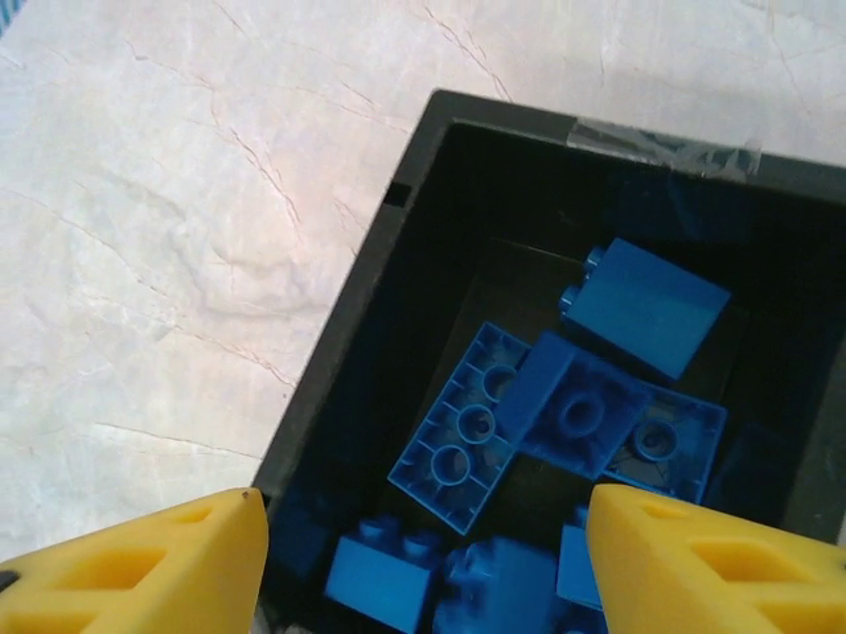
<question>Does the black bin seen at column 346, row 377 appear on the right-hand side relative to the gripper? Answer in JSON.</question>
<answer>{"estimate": false}</answer>
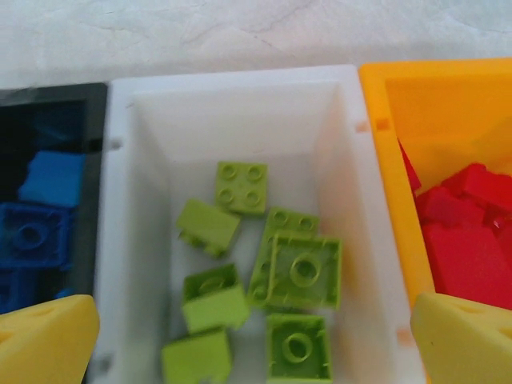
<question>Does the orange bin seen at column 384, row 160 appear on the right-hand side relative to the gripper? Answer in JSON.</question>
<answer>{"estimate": true}</answer>
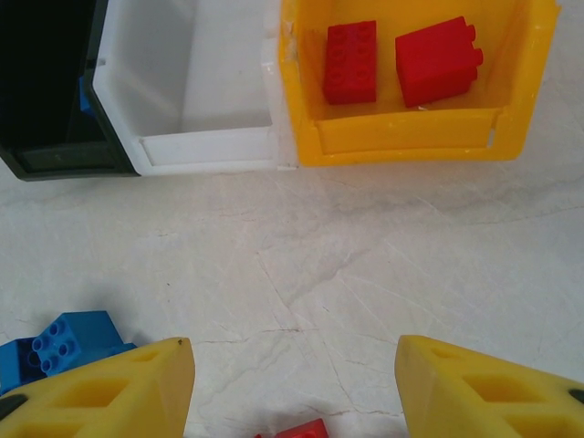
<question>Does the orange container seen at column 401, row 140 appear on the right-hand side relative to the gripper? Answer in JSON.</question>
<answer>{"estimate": true}</answer>
